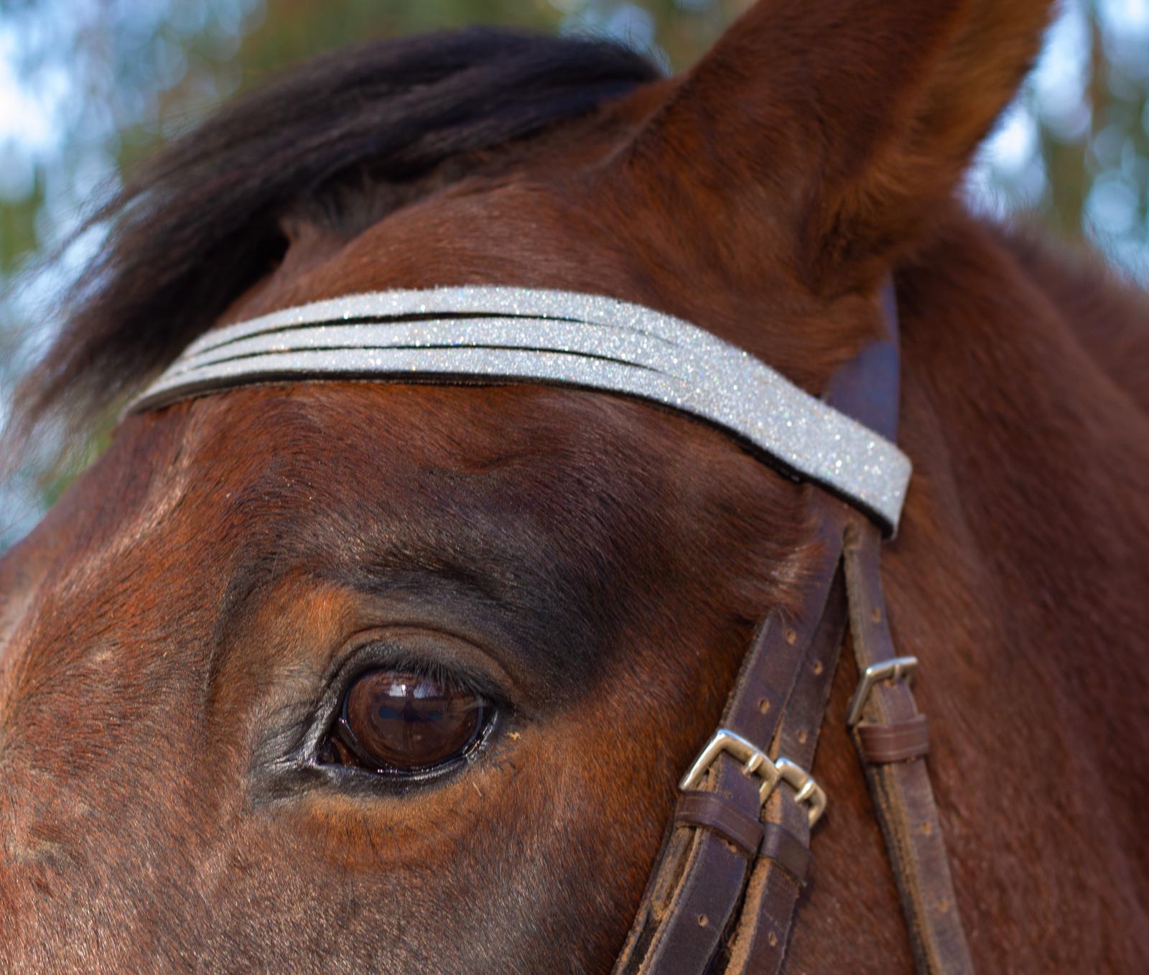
[request] longest dimension the leather keeper loop seen at (721, 820)
Options: 4.6 cm | 2.3 cm | 9.4 cm
[reply] 2.3 cm
[request] Depth reading at the leather keeper loop seen at (721, 820)?
Options: 18.6 cm | 39.4 cm
[reply] 39.4 cm
